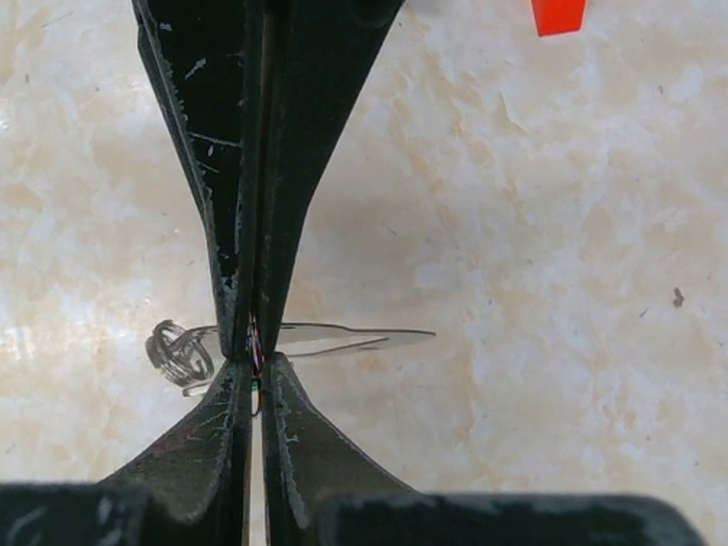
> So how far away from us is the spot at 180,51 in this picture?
The depth is 8.8 centimeters.
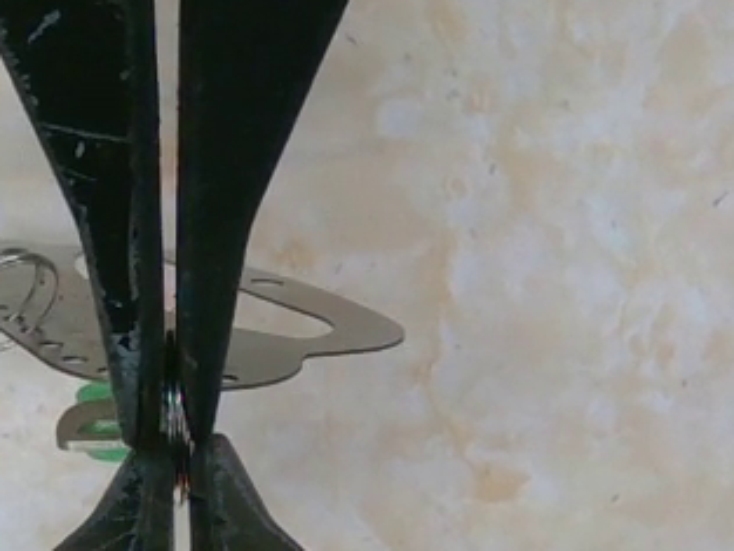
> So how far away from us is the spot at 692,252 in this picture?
The depth is 37.6 centimeters.
